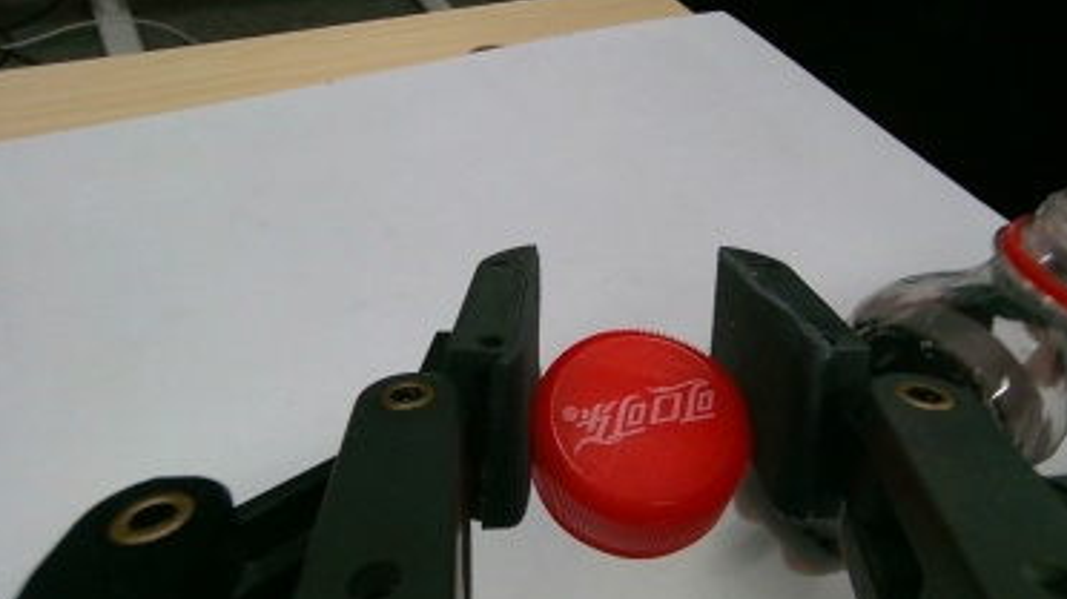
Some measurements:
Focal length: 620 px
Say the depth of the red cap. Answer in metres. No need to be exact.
0.09
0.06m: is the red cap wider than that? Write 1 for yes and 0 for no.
0
